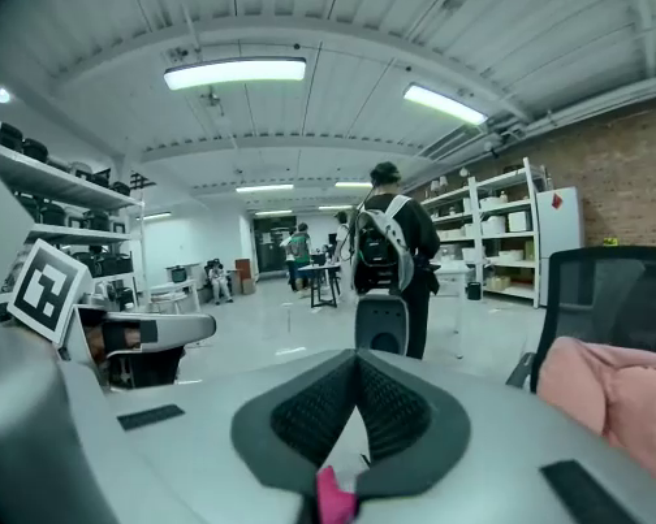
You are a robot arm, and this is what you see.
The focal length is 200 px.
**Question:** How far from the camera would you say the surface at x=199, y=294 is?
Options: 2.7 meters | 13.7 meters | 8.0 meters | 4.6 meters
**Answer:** 4.6 meters

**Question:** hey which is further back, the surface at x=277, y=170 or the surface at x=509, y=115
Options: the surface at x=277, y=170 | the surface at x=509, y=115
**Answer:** the surface at x=277, y=170

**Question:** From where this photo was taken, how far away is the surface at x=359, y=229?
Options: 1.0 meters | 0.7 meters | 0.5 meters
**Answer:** 1.0 meters

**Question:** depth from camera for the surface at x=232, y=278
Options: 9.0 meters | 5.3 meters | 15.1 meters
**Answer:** 5.3 meters

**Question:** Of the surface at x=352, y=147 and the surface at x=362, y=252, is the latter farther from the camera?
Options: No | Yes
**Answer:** No

